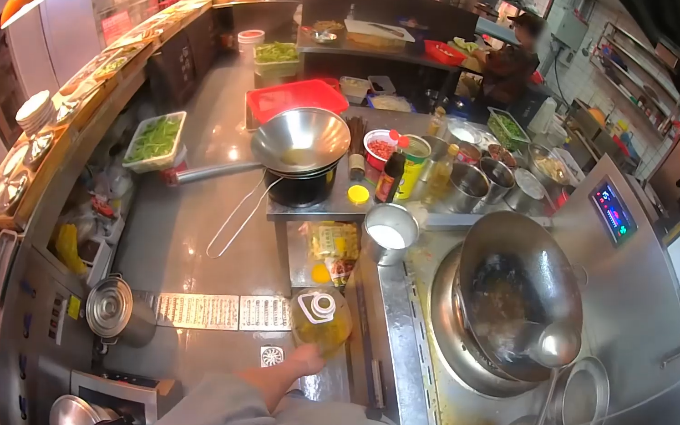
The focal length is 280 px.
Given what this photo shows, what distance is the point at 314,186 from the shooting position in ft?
2.724

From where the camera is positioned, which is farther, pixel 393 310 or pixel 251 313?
pixel 251 313

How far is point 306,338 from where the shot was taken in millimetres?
1196

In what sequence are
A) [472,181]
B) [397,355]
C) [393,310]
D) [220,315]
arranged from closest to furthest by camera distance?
[397,355] < [393,310] < [472,181] < [220,315]

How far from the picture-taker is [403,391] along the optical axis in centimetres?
52.5

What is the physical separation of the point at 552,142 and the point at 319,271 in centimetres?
330.7

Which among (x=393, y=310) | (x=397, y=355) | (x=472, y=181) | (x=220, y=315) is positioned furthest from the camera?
(x=220, y=315)

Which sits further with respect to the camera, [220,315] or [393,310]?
[220,315]

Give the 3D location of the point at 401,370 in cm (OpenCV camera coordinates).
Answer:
(14.2, 36.0, 56.1)

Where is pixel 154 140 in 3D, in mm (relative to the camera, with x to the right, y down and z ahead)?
(-1344, -548, 1679)

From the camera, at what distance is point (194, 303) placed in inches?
55.84

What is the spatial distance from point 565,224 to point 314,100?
1174 mm

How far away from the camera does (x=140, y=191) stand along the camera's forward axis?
1.919m

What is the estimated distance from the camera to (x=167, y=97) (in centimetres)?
189.3

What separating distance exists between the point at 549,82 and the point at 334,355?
161.90 inches

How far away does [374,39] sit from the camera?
162.3 cm

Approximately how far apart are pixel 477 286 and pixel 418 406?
38.7 cm

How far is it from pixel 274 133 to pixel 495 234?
0.647m

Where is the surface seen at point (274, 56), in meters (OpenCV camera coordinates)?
(-0.508, -1.230, 1.918)

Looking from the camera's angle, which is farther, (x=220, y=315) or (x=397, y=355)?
(x=220, y=315)

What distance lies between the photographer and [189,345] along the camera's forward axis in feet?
4.049

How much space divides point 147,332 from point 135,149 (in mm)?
1257

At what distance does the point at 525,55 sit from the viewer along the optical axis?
1.399 metres
